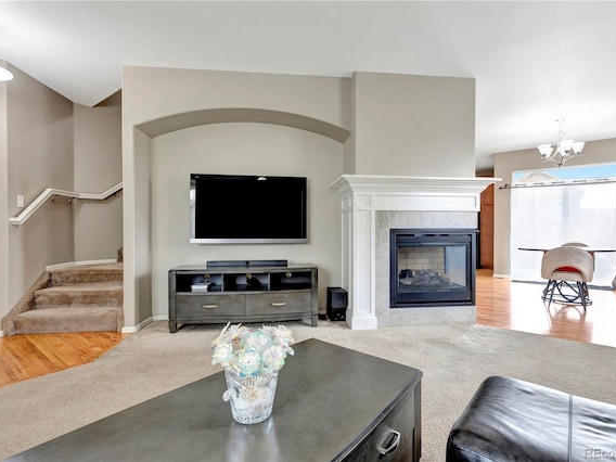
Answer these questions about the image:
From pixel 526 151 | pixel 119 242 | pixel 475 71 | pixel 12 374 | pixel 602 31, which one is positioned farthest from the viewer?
pixel 526 151

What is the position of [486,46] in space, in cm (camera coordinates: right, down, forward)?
(166, -172, 300)

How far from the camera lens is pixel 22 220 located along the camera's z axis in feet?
10.7

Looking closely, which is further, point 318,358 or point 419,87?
point 419,87

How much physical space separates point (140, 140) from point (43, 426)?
8.84ft

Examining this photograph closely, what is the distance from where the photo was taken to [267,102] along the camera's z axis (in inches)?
138

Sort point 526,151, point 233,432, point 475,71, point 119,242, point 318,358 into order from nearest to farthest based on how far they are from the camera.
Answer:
point 233,432, point 318,358, point 475,71, point 119,242, point 526,151

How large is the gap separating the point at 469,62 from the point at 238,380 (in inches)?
145

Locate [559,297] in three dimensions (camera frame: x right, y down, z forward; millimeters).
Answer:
(3852, 1024, 4939)

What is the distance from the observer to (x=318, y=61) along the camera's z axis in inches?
129

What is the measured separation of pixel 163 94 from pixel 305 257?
2.37 m

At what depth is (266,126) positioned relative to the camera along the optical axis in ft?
12.8

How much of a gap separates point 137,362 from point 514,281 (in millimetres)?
6809

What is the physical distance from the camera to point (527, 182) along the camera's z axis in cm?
657

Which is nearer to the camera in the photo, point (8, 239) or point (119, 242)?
point (8, 239)

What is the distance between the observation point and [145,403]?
112cm

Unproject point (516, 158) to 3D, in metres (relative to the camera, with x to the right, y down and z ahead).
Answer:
(4.35, -1.50, 6.70)

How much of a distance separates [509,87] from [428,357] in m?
3.35

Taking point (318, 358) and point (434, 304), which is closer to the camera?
point (318, 358)

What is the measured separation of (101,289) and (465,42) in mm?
4520

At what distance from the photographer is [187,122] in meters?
3.61

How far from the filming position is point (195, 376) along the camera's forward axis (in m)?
2.26

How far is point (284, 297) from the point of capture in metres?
3.34
